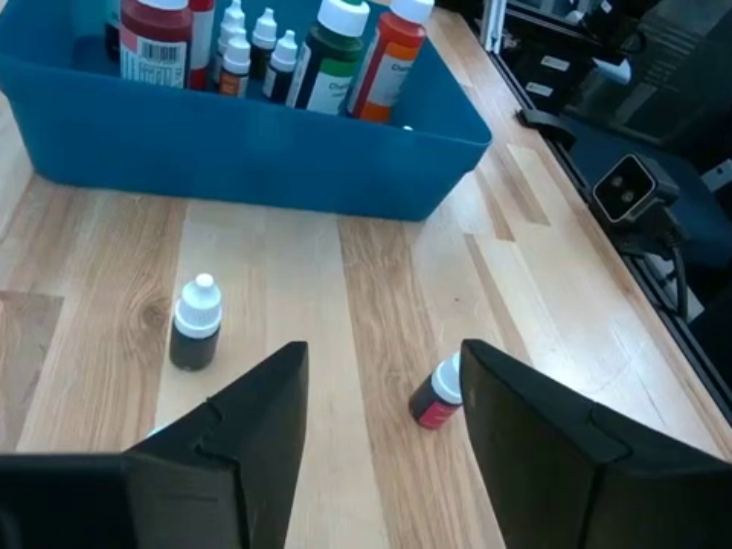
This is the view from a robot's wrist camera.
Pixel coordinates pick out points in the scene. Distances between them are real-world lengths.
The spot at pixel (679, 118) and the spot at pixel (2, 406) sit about 200 cm from each other.
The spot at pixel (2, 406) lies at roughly 17 cm from the camera.
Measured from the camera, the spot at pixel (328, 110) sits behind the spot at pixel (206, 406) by 24 cm.
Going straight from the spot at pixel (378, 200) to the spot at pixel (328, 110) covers 7 cm.
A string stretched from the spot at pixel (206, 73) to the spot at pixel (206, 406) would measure 31 cm.
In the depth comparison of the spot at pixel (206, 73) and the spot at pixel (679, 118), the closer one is the spot at pixel (206, 73).
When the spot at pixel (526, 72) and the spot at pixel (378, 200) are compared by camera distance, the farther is the spot at pixel (526, 72).
